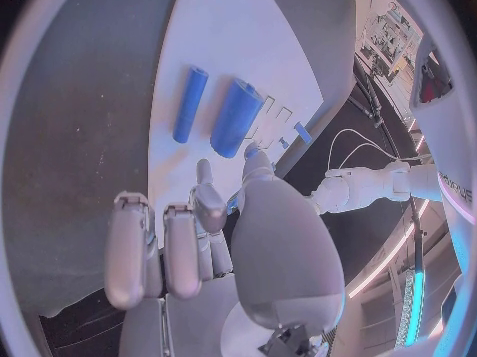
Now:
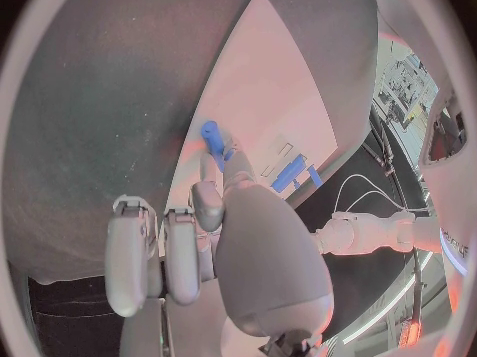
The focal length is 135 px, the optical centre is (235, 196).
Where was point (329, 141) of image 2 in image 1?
[315, 95]
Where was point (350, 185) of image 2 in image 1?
[341, 140]
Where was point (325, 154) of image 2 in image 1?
[312, 109]
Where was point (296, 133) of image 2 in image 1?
[277, 86]
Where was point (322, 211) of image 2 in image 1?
[315, 170]
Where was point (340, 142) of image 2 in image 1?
[326, 96]
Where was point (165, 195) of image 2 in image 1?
[144, 182]
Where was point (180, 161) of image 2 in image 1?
[151, 138]
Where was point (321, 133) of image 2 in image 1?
[305, 85]
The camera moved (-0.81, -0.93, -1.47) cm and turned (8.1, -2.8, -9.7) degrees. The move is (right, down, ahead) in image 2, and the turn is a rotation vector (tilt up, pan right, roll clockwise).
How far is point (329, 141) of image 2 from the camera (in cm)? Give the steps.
Match in image 1: (315, 95)
Lens distortion: too large to triangulate
Estimated depth ≈ 25.5 cm
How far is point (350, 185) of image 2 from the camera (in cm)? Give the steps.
Match in image 1: (341, 140)
Lens distortion: too large to triangulate
Estimated depth ≈ 55.9 cm
